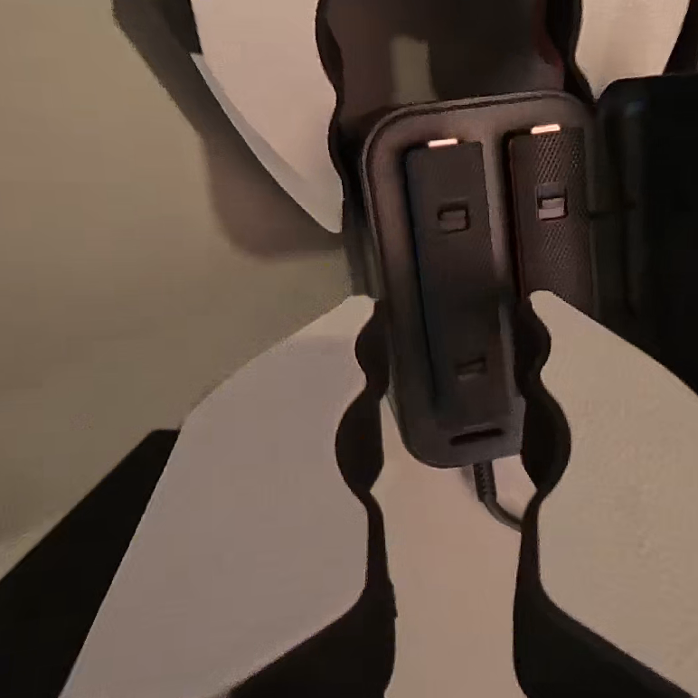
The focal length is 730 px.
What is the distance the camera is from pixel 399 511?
0.693 ft

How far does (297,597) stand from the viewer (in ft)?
0.242

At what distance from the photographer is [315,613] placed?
0.235ft

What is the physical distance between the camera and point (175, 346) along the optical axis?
193mm

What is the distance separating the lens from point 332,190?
162 mm
